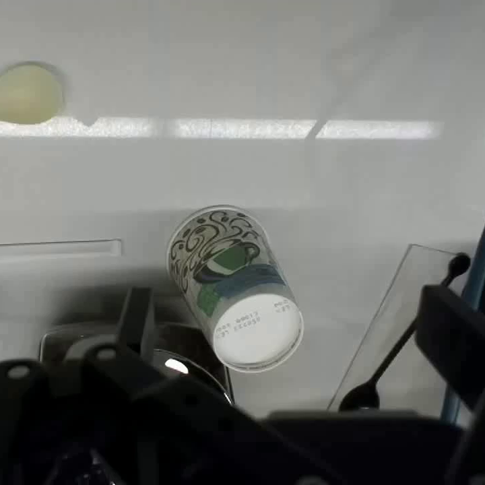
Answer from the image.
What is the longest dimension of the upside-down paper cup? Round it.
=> roughly 13 cm
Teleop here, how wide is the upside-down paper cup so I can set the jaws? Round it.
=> roughly 7 cm
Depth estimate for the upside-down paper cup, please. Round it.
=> roughly 31 cm
